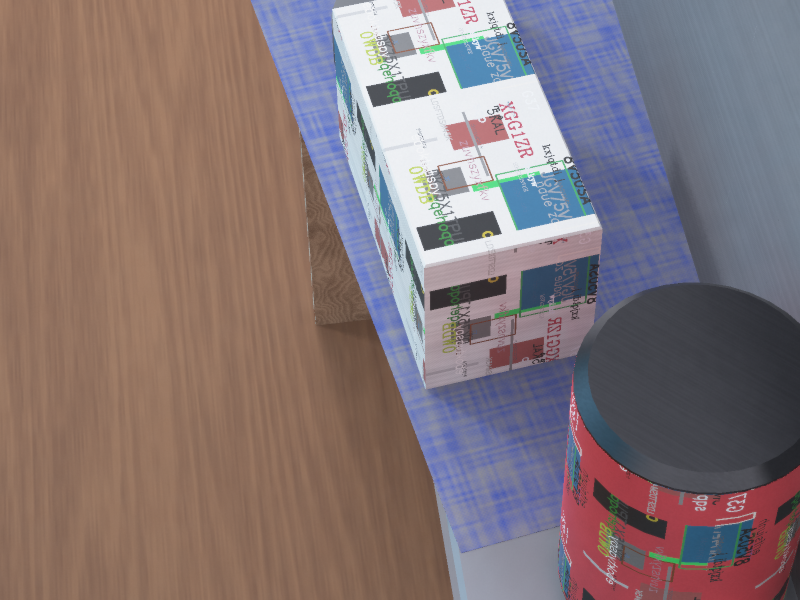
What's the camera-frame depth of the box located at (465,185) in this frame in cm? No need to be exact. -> 69
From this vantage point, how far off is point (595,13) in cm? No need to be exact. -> 84
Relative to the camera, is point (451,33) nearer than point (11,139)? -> Yes.
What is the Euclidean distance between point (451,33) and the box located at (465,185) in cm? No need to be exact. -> 7
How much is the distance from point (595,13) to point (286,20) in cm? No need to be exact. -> 12
